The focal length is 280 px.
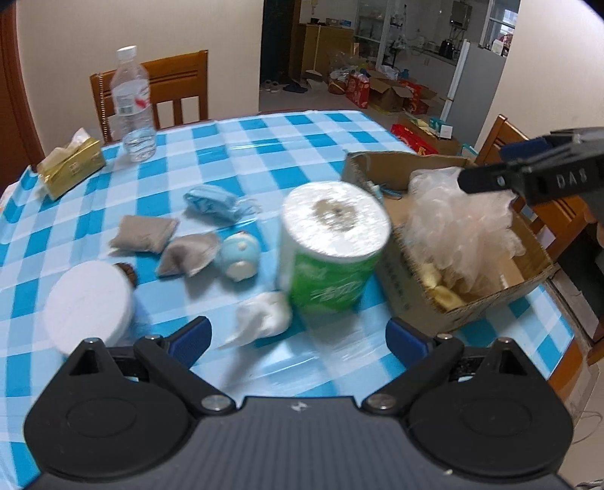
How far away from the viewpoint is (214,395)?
6.1cm

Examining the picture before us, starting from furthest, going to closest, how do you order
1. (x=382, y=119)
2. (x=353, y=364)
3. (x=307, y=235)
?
1. (x=382, y=119)
2. (x=353, y=364)
3. (x=307, y=235)

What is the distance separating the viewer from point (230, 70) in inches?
65.28

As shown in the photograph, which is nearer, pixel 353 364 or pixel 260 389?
pixel 260 389

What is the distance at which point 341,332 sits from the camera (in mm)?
272

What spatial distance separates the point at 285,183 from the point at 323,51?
11.521ft

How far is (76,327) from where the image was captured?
17.0cm

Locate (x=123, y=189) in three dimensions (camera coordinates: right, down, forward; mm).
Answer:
(-288, -103, 388)

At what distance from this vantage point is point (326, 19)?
9.219 ft

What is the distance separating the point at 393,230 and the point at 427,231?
0.040 metres

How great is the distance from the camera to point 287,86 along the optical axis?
3.021m

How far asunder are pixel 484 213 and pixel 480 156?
0.563 m

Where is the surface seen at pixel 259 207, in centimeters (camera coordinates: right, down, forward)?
(-5.5, -6.2, 38.2)

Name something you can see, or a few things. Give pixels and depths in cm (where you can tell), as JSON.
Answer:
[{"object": "cardboard box", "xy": [423, 302], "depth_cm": 23.1}, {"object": "small blue plush", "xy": [240, 254], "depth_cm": 27.3}, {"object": "clear mesh puff", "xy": [461, 222]}, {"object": "white-lidded jar", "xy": [89, 302], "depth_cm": 18.7}, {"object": "water bottle", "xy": [132, 109]}, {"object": "green-wrapped toilet roll", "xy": [336, 241], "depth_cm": 21.9}]

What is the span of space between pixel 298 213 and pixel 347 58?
374.0 cm

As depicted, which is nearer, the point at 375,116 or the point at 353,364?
the point at 353,364

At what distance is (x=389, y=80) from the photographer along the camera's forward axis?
2718 mm

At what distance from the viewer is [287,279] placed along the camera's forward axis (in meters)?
0.261
